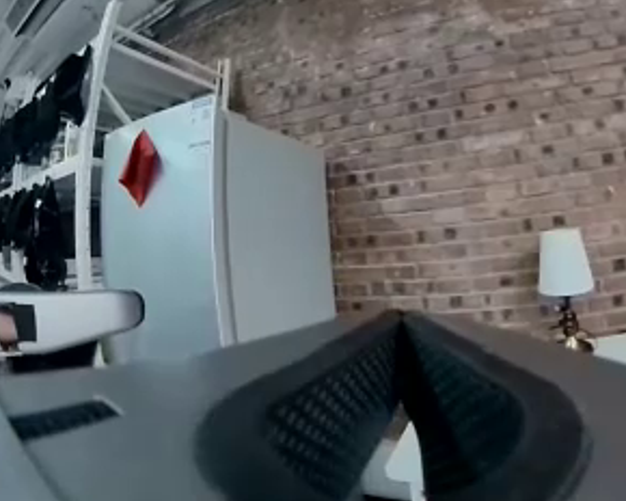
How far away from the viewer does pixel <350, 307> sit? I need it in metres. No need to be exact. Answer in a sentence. From the viewpoint of this photo, pixel <350, 307> is 1.27 m away.
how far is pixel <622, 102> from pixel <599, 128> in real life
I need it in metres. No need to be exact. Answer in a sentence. A straight line from pixel <599, 128> to pixel <622, 102> would be 0.13 m long.
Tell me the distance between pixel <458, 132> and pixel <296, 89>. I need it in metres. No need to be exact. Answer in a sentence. Measured point to point, pixel <458, 132> and pixel <296, 89> are 0.73 m apart.
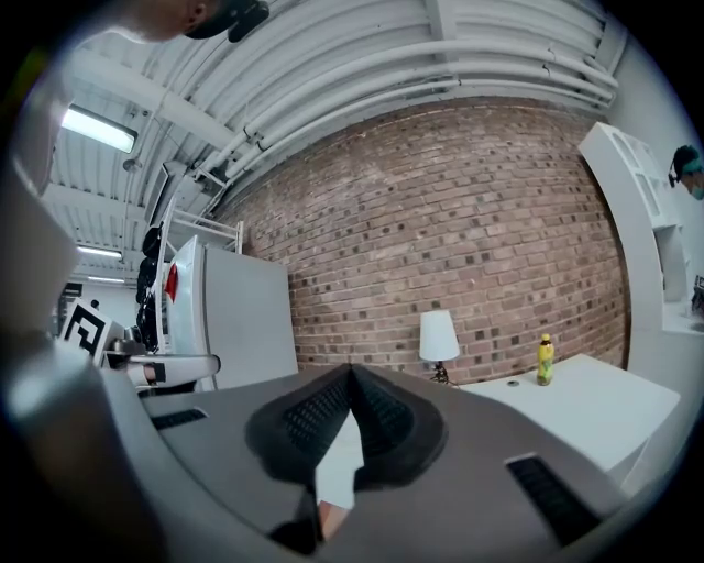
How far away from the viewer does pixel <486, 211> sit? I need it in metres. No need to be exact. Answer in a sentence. From the viewpoint of this photo, pixel <486, 211> is 0.66 m away.
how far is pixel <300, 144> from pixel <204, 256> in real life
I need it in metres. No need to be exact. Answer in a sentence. A straight line from pixel <204, 256> to pixel <300, 144> would be 1.30 m long.
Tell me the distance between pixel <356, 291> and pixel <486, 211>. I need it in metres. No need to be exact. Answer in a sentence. Measured point to point, pixel <356, 291> and pixel <486, 211> are 0.80 m apart.
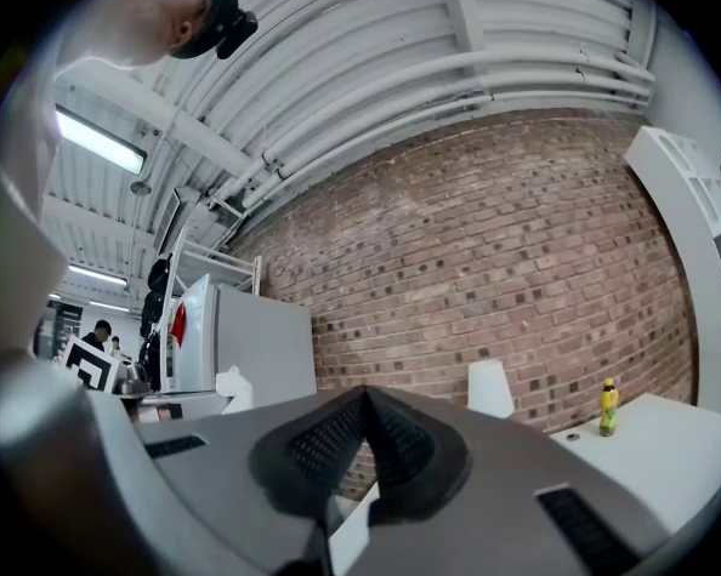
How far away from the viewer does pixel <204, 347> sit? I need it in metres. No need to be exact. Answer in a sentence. From the viewpoint of this photo, pixel <204, 347> is 0.45 m away.
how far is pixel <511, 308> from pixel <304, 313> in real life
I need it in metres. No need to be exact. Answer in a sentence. A straight line from pixel <304, 313> to pixel <511, 308> would be 0.97 m long.
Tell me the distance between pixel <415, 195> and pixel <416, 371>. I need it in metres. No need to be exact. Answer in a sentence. Measured point to point, pixel <415, 195> and pixel <416, 371> are 0.90 m apart.
